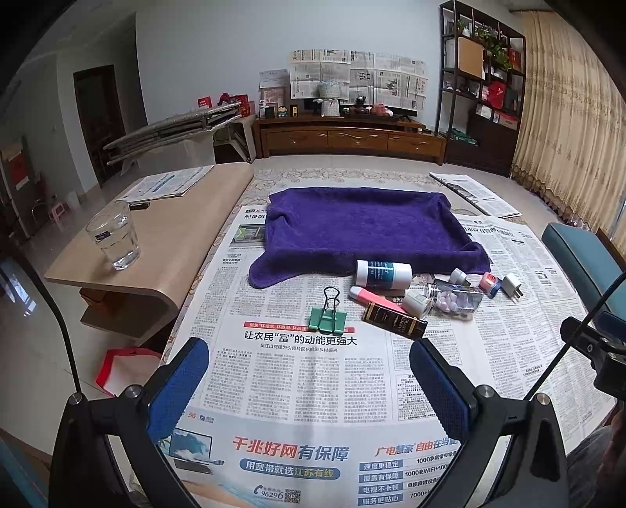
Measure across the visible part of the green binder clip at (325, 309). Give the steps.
Real span ≈ 3.9 cm
Endpoints: (312, 307), (344, 312)
Span in the image = √((344 − 312)² + (312 − 307)²) = 32 px
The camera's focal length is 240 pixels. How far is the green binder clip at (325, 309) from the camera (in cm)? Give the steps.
Depth = focal length × real span ÷ span in the image = 240 × 3.9 ÷ 32 = 29.2 cm
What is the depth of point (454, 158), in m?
1.97
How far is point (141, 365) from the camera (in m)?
0.42
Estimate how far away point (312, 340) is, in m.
0.27
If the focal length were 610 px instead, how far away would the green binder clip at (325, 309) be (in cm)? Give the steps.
Depth = focal length × real span ÷ span in the image = 610 × 3.9 ÷ 32 = 74.3 cm
